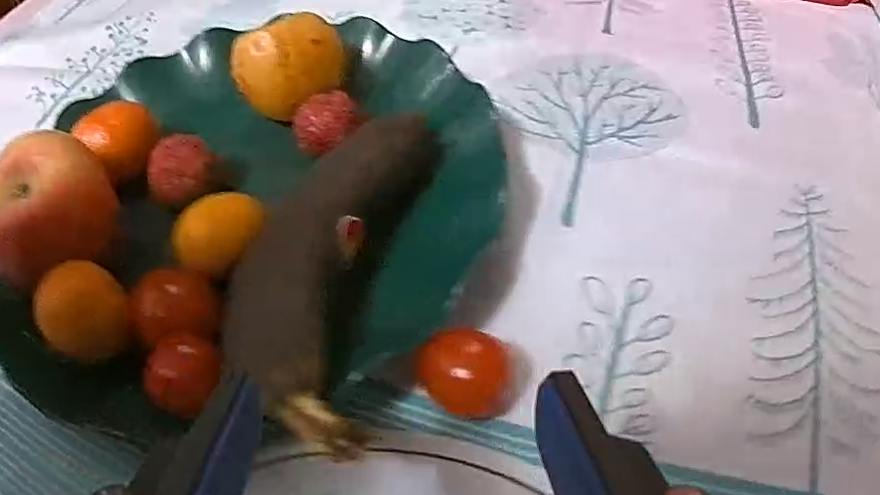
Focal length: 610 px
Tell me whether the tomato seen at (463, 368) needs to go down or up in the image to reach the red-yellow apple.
up
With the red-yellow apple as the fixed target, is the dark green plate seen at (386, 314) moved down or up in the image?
up
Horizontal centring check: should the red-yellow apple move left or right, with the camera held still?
right
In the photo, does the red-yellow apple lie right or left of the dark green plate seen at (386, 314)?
left
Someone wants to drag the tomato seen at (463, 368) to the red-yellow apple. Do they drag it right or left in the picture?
left
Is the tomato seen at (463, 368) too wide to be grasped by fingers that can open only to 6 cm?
No.
